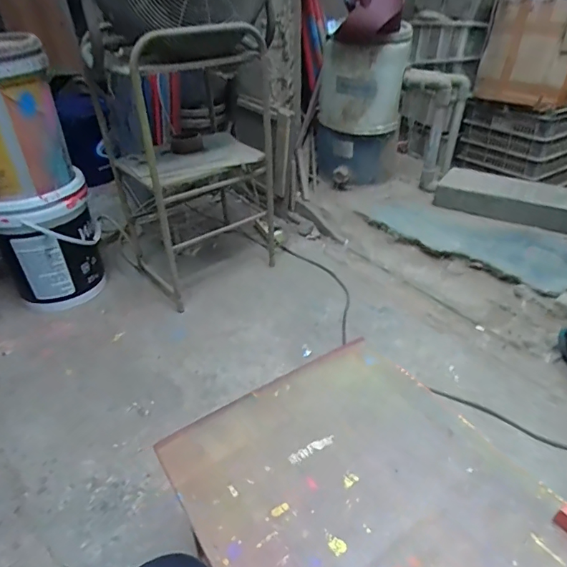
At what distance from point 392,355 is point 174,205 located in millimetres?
883

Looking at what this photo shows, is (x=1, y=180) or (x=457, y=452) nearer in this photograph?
(x=457, y=452)

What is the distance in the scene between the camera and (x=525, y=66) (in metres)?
1.739

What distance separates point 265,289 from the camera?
1.433 metres

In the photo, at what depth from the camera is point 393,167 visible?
190.1cm

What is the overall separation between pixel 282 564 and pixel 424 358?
77.8cm

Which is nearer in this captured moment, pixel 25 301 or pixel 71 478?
pixel 71 478

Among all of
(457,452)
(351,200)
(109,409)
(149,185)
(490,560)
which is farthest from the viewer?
(351,200)

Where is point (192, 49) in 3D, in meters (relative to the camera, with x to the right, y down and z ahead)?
(-0.272, -0.698, 1.347)

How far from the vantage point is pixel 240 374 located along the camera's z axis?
1184mm

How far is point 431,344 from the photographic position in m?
1.227

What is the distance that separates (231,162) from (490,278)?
34.12 inches

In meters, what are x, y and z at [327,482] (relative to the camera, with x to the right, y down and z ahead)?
(0.057, 0.259, 0.591)

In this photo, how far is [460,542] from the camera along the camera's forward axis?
1.728ft

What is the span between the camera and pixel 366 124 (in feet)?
5.781

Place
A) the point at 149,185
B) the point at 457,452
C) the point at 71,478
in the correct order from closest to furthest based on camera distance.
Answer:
1. the point at 457,452
2. the point at 71,478
3. the point at 149,185

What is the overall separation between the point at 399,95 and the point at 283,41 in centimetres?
49.8

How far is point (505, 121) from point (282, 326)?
53.64 inches

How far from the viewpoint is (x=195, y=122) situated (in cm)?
197.1

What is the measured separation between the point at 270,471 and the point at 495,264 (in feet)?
3.683

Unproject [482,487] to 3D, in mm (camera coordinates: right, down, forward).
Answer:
(253, 260, 576)

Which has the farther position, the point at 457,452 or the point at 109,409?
the point at 109,409

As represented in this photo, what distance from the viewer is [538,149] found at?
183.1cm
